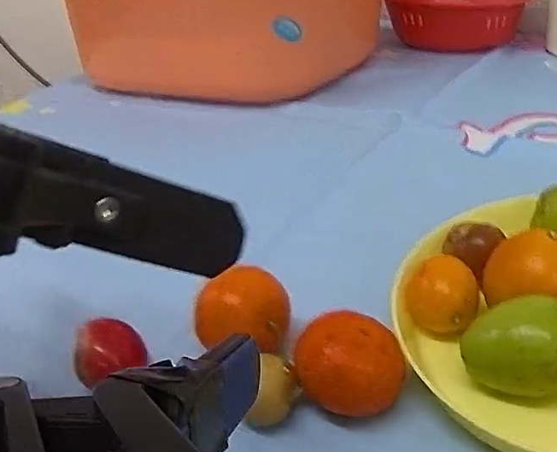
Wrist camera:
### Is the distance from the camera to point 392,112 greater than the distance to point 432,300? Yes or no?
yes

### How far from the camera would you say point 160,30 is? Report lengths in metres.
about 0.523 m

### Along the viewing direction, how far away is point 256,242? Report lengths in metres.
about 0.345 m

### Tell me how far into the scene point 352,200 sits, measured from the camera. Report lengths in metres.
about 0.374 m

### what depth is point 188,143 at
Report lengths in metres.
about 0.482 m

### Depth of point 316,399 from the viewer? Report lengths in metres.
about 0.224 m

